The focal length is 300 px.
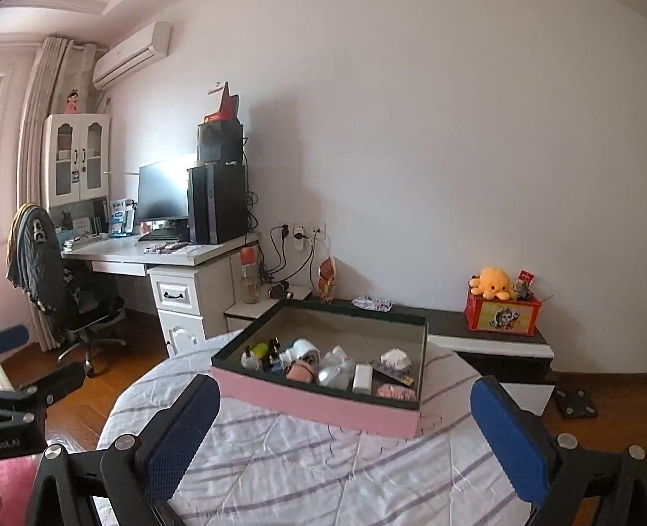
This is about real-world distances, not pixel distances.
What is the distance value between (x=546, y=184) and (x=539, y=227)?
8.49 inches

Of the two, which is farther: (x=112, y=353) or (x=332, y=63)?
(x=112, y=353)

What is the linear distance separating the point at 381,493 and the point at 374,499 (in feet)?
0.036

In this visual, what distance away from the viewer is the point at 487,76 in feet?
3.537

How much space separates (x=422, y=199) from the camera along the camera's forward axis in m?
1.314

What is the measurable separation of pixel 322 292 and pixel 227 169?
74.7 cm

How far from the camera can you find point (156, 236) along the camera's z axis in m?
1.567

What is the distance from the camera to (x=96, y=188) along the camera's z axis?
1.832 metres

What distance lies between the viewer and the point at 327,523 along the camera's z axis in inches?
7.60

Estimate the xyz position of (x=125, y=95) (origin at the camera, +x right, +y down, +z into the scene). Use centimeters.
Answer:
(-158.0, -136.8, 172.2)

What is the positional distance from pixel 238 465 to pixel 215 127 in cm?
135.7

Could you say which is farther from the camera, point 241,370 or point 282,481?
point 241,370

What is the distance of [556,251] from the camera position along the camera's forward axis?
115.3 centimetres

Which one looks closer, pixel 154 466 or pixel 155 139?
pixel 154 466

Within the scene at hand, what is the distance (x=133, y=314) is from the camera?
2159 mm

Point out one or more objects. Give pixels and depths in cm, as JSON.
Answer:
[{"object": "white rectangular block", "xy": [362, 378], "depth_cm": 35.8}, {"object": "white rounded appliance", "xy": [302, 349], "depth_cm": 40.5}, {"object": "low dark cabinet", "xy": [490, 340], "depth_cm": 107.5}, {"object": "orange plush octopus", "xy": [492, 283], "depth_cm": 111.7}]

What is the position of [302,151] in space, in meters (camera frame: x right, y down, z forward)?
(-0.111, -0.557, 1.431)

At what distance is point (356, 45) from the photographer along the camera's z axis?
1226 mm
